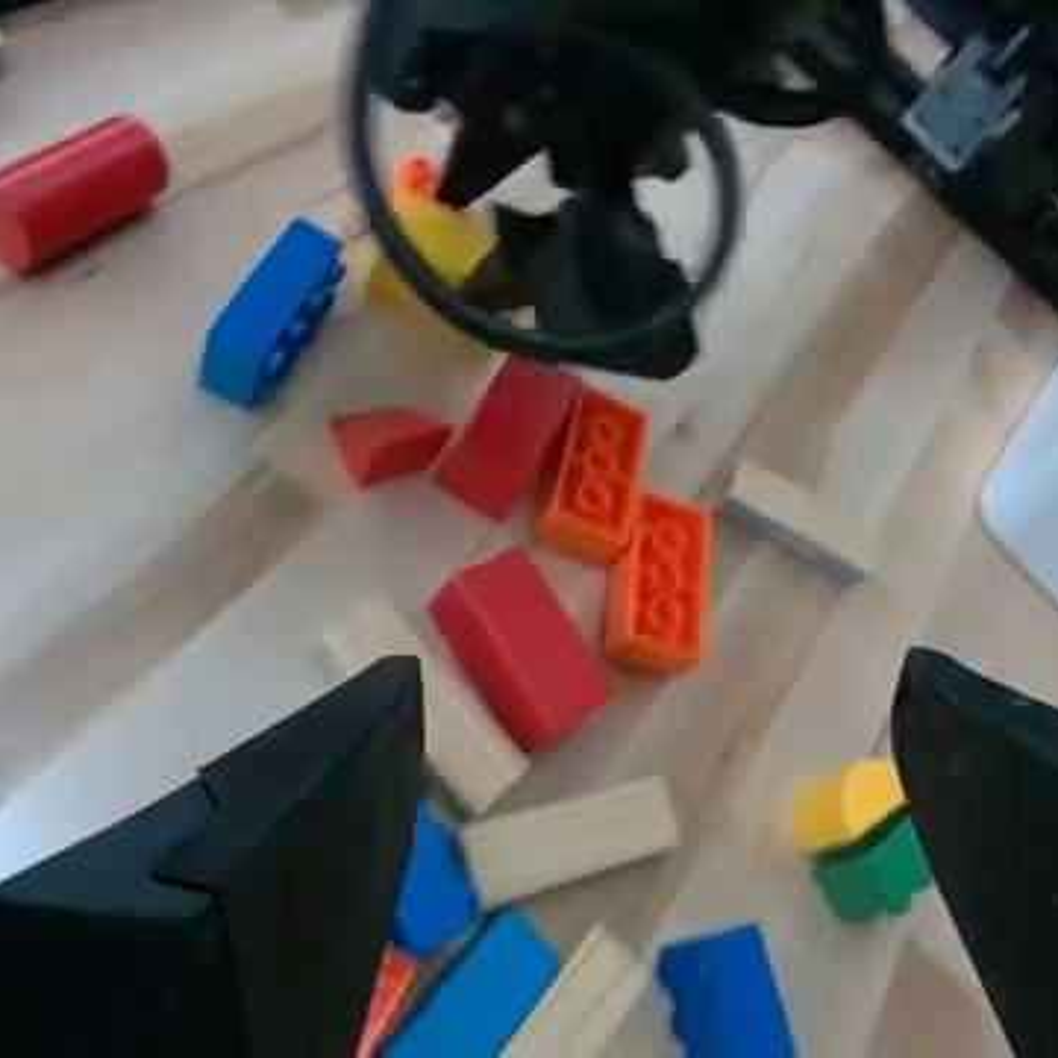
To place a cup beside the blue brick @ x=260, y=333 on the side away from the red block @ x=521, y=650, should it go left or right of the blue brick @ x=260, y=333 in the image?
left
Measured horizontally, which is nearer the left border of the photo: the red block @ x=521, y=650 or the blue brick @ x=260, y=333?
the blue brick
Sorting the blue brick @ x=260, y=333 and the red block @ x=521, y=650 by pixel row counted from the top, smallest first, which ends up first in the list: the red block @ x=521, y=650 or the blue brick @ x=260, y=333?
the blue brick
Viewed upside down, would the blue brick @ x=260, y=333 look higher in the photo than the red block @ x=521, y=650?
no
